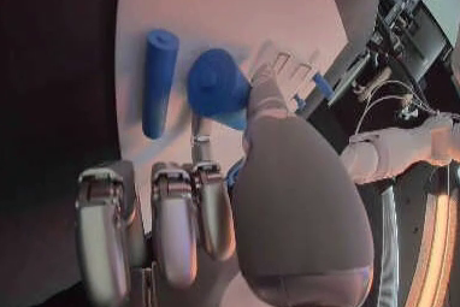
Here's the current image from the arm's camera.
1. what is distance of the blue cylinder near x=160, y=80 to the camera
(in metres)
0.065m
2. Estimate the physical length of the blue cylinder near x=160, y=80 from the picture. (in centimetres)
4.9cm
